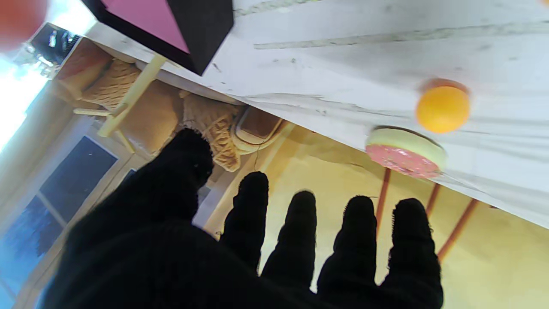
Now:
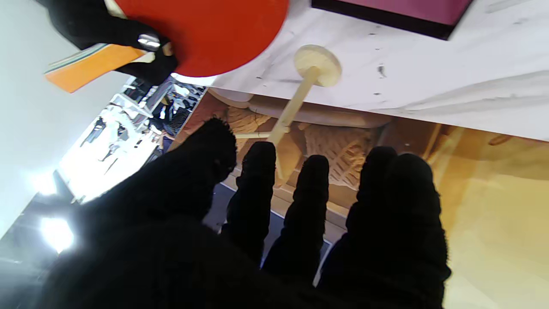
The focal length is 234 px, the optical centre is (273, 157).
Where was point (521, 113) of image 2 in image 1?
[308, 118]
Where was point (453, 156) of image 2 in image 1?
[287, 138]
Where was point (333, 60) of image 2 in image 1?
hidden
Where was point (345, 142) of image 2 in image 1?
[216, 116]
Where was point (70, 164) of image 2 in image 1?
out of view
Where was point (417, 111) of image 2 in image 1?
[254, 102]
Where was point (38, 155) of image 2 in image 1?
out of view
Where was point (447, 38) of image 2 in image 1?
[202, 73]
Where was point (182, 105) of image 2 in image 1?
hidden
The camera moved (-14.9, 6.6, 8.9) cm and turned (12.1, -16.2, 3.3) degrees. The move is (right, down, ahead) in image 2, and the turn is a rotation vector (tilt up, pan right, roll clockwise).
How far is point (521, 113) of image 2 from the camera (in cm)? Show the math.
Match in image 1: (308, 118)
Lens distortion: too large to triangulate
Depth ≈ 30.0 cm
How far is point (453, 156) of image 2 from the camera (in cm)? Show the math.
Match in image 1: (287, 138)
Lens distortion: small
Corrected for the turn = (287, 138) rotated by (-12.1, 16.2, -3.3) degrees = (357, 185)
Shift in x = 357 − 453 = -96 px
Pixels from centre = 357 − 273 = 84 px
Depth = (focal length × move right − pixels from centre × move ahead) ÷ shift = (234 × (-14.9) − 84 × 8.9) ÷ (-96) = (-3486.6 − 747.6) ÷ (-96) = -4234.2 ÷ (-96) = 44.1 cm
